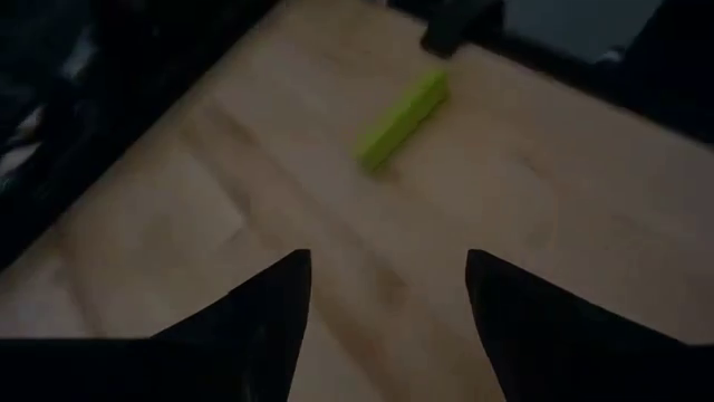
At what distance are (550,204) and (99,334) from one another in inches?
12.56

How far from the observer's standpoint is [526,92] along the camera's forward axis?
0.23 meters

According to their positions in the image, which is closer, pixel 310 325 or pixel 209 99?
pixel 310 325

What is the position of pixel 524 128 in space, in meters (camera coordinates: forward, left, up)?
(0.215, -0.099, 0.045)

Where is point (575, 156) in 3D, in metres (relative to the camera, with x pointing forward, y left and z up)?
(0.197, -0.118, 0.026)

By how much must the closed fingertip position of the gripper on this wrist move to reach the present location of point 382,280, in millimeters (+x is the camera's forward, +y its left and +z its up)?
(98, -3, -25)

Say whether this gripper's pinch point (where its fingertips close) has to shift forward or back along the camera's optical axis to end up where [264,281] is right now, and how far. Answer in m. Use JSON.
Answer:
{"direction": "back", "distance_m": 0.028}

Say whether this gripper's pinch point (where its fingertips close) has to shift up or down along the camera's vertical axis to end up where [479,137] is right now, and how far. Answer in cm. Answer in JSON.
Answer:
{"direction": "up", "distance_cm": 6.0}

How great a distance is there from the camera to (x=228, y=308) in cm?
6.9

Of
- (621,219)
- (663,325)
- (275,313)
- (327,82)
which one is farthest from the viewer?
(327,82)

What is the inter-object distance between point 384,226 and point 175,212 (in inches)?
7.01

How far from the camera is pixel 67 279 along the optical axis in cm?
30.4

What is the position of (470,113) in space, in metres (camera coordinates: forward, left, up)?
(0.232, -0.071, 0.059)

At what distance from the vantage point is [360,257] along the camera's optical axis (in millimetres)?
218

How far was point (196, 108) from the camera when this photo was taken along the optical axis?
339mm

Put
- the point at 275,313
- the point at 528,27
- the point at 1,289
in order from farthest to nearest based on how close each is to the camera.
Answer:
1. the point at 1,289
2. the point at 528,27
3. the point at 275,313

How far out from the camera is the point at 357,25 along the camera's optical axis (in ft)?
1.01

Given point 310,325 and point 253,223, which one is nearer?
point 310,325

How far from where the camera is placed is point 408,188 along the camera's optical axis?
0.23 m

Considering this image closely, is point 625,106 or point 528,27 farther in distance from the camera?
point 528,27

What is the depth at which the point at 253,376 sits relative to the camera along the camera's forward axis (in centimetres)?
6.4

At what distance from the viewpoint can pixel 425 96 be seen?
0.729 ft

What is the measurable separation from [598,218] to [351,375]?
15.1 centimetres

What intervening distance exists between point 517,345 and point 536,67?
0.21m

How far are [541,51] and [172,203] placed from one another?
0.30m

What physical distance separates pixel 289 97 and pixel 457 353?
22.9 centimetres

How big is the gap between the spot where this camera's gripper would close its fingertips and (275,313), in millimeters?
45
